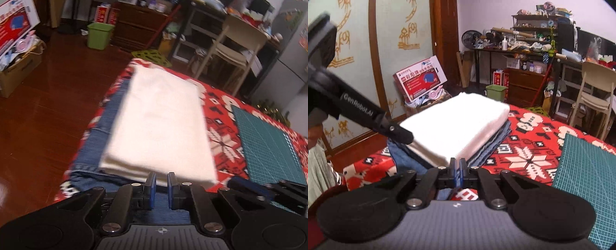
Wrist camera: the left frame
Input: farther from camera: the red patterned table cover @ 223,142 or the folded white garment @ 161,123?
Output: The red patterned table cover.
Input: What's the straight distance from the red patterned table cover @ 223,142 over to the green bin @ 99,35?
Output: 155.7 centimetres
Input: What depth does the camera see the green cutting mat @ 268,137 at?
Output: Close to 45.5 centimetres.
Input: Is the spot at 172,18 nearer the camera than the spot at 253,148 is? Answer yes or no.
Output: no
Input: Looking at this photo, what's the depth of the spot at 283,20?
Output: The depth is 122.7 centimetres.
Input: Range to the green bin @ 99,35?
Output: Somewhere near 144.2 centimetres.
